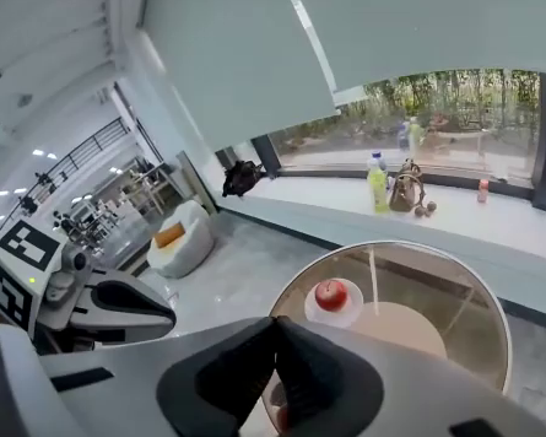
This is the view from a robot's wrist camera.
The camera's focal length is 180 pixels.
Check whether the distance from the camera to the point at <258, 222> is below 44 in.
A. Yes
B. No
B.
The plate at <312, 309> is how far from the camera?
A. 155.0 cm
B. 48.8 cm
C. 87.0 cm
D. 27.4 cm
B.
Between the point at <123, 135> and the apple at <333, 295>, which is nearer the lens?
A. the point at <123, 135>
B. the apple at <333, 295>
B.
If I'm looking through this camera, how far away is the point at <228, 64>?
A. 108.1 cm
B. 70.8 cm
A.
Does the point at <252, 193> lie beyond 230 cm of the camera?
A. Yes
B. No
B.
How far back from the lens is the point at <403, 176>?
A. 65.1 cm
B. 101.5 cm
A.
